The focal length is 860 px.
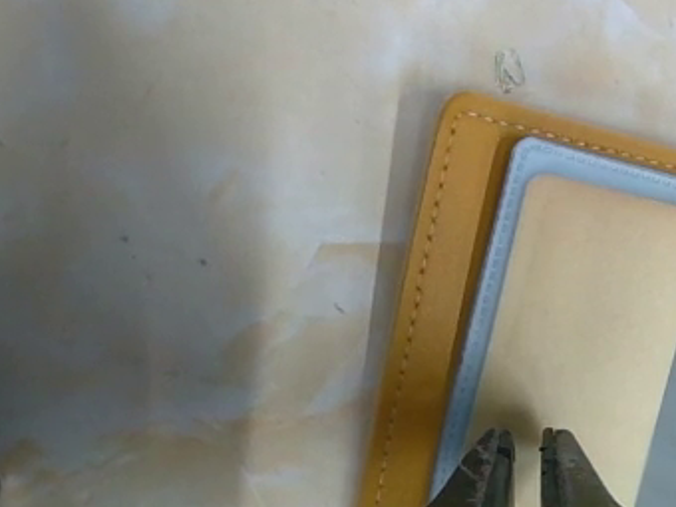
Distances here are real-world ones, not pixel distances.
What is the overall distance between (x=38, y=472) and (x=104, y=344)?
22mm

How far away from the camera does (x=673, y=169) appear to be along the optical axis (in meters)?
0.157

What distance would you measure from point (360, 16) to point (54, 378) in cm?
7.6

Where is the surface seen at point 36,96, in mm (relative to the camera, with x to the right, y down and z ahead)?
(-43, -23, 142)

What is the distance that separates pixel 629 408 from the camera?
0.154 m

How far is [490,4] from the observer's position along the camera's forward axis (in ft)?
0.503

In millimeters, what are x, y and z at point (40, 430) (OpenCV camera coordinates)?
(-45, 28, 143)

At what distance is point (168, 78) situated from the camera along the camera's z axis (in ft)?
0.474

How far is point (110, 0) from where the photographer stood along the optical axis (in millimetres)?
143

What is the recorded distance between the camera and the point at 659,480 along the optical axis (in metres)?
0.156

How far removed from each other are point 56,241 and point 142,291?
0.014 m

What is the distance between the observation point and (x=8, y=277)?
0.464 ft

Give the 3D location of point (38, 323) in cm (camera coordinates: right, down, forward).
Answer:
(-4.4, 1.1, 14.2)

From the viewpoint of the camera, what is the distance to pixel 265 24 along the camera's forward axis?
0.482 ft

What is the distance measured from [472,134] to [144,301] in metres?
0.061

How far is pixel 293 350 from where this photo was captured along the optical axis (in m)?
0.149

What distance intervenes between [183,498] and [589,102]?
0.327 feet

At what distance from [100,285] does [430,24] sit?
2.71 inches
